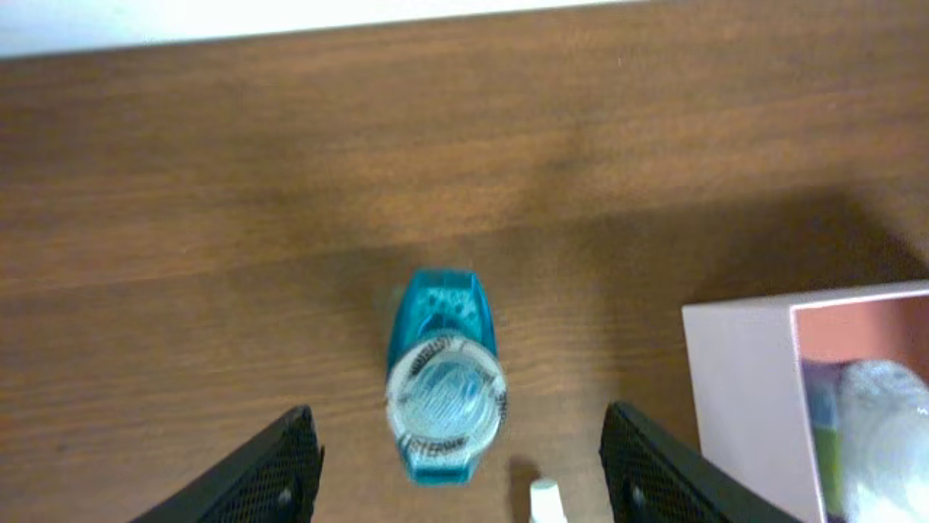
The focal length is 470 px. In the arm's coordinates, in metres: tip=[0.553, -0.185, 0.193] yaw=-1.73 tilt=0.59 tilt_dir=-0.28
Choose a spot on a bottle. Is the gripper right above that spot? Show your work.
Bottle: pixel (446, 382)
Going straight down, the gripper lands at: (451, 400)
Offset right in the picture ≈ -0.002 m
Offset up in the picture ≈ 0.005 m
Picture right, in the arm's axes = (cos(yaw), sin(yaw)) = (cos(-1.73), sin(-1.73)) = (-0.159, -0.987)
Picture up, in the arm's axes = (-sin(yaw), cos(yaw)) = (0.987, -0.159)
Move = offset right × picture right + offset up × picture up = -0.002 × (-0.159, -0.987) + 0.005 × (0.987, -0.159) = (0.005, 0.001) m
Goal = tip + move = (0.553, -0.185) + (0.005, 0.001) = (0.558, -0.184) m
Length of the move = √(0.005² + 0.001²) = 0.005 m
Lined up (within 0.02 m)? 0.005 < 0.02, so yes
